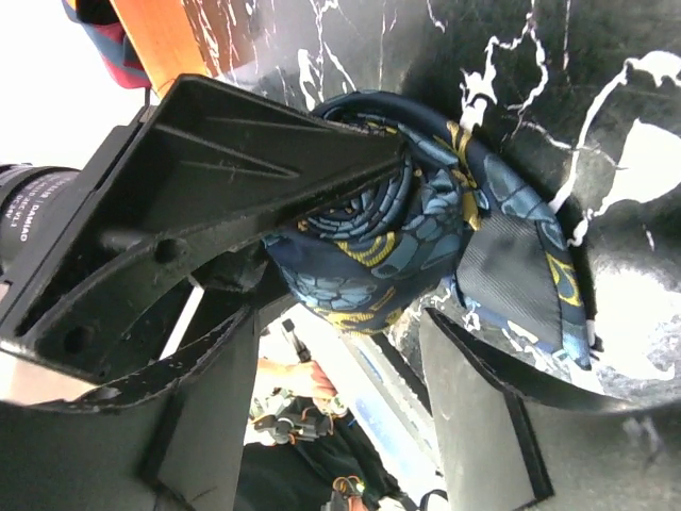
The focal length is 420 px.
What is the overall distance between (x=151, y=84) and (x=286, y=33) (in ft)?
0.750

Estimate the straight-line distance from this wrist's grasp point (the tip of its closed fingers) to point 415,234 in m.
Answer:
0.041

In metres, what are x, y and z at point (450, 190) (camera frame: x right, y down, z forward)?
(0.034, -0.022, 0.132)

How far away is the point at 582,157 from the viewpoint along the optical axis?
0.320 ft

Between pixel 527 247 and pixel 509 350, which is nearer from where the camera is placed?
pixel 527 247

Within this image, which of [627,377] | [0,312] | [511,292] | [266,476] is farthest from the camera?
[266,476]

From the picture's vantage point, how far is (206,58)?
35.4 centimetres

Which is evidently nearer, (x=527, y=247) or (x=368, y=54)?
(x=527, y=247)

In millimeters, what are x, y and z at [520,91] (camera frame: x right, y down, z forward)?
(44, -42, 102)

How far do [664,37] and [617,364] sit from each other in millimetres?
91

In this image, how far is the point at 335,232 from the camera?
13.3 cm

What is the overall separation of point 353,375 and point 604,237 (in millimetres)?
491

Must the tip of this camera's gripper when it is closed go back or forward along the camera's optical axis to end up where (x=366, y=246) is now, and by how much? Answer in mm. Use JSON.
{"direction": "back", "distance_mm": 20}

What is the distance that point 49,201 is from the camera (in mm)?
144

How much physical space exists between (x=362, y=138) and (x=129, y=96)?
0.798 metres

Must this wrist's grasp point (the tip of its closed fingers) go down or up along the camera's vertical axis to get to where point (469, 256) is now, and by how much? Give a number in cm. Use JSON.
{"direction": "up", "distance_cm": 2.1}

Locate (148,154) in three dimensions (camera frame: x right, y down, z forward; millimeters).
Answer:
(-62, -33, 130)

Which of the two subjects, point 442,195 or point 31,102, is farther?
point 31,102

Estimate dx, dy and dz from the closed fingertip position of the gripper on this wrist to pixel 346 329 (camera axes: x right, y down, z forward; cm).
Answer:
(0.2, 0.7, 1.0)

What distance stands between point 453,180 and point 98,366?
11.9 centimetres

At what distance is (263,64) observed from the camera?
245 millimetres

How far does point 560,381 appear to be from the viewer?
0.270 feet

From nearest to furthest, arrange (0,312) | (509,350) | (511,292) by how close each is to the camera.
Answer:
(0,312)
(511,292)
(509,350)

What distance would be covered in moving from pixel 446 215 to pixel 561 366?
7.2cm

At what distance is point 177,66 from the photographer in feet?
1.185

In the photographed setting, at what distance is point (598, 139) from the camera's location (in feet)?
0.300

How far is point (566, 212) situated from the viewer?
11.0 centimetres
